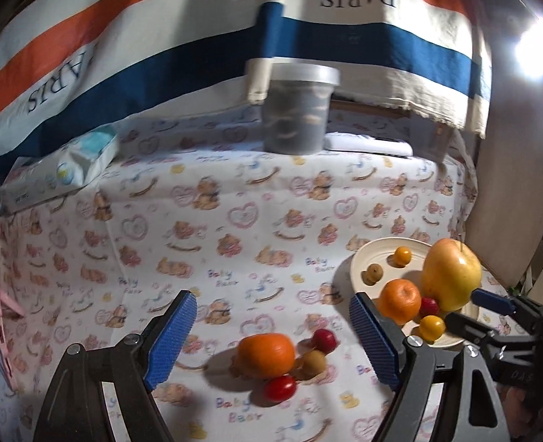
1. The surface at (421,239) is how far from the camera in mm? Leave out the unit.
340
2. please estimate depth for the surface at (383,238)
(Unit: mm) Leave out the unit.
310
3. Which one's nearer, the surface at (170,115) or the surface at (283,63)?
surface at (283,63)
4. The surface at (186,352) and the surface at (366,63): which one is nearer to the camera?
surface at (186,352)
5. Could you estimate how far the surface at (209,61) is from the camera in mm? Leave out the unit.
208
6. Roughly how far is the surface at (283,63) from the surface at (170,115) in the actual scene in mm? Leave out the unit.
159
